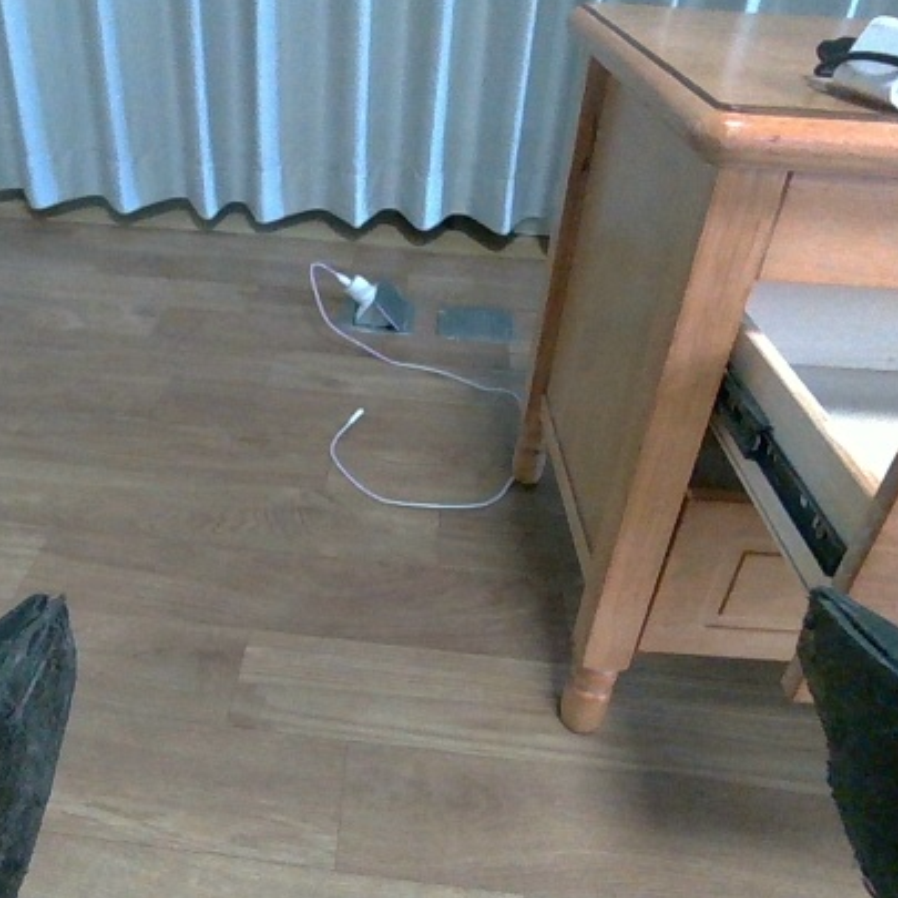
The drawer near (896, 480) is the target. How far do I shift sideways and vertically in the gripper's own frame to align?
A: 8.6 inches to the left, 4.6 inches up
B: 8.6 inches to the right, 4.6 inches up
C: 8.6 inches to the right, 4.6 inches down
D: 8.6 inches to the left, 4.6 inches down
C
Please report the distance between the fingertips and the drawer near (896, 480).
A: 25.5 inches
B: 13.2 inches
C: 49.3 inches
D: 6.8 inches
B
